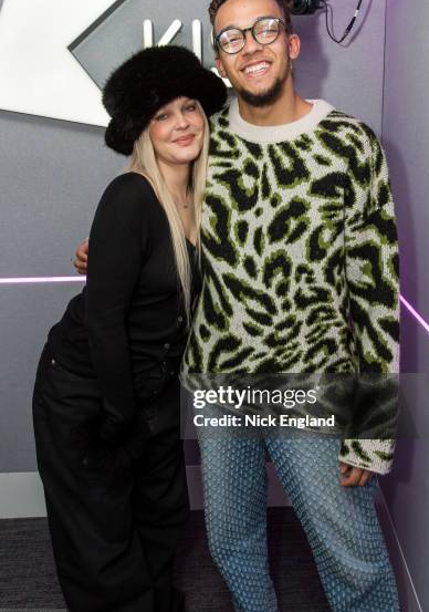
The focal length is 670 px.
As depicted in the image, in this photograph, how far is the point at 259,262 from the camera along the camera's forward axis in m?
1.57

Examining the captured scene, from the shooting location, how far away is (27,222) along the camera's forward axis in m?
2.46

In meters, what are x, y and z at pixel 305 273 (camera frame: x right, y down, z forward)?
(0.21, -0.07, 1.57)

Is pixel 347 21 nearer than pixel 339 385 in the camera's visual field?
No

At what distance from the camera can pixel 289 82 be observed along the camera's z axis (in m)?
1.55

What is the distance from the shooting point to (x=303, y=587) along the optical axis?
7.48ft

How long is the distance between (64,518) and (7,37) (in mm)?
1566

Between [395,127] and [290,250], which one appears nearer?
[290,250]

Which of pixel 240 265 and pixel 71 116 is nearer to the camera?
pixel 240 265

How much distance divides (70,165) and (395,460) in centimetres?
152

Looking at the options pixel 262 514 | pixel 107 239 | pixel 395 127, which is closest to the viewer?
pixel 107 239

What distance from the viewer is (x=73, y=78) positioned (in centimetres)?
229

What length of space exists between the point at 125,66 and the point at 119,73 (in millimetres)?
21

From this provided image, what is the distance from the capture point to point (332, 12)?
88.7 inches

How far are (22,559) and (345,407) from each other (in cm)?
149

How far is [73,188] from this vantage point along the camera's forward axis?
2.43 meters

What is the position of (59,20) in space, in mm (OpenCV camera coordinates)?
(-522, -959, 2252)

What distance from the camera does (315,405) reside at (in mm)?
1614

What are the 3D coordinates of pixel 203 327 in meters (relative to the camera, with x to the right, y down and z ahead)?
(-0.03, 0.05, 1.67)

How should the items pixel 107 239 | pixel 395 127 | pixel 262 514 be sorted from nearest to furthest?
pixel 107 239 → pixel 262 514 → pixel 395 127

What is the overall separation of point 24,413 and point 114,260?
1.34 m

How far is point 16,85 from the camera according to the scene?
2.29m

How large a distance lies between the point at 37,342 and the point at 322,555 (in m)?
1.43
